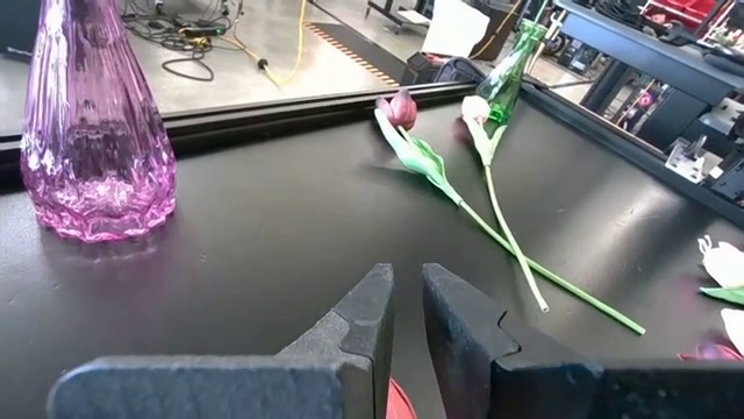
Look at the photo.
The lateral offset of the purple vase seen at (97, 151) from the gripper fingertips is 14.0 centimeters to the left.
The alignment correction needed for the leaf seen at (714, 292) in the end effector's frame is 31.3 centimeters to the right and 13.8 centimeters down.
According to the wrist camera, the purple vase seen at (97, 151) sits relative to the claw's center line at 2.3 centimeters up.
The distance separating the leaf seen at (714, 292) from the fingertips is 40.4 centimeters.
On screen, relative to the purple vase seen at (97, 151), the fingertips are lower.
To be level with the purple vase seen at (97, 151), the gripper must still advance 7.5 centimeters.
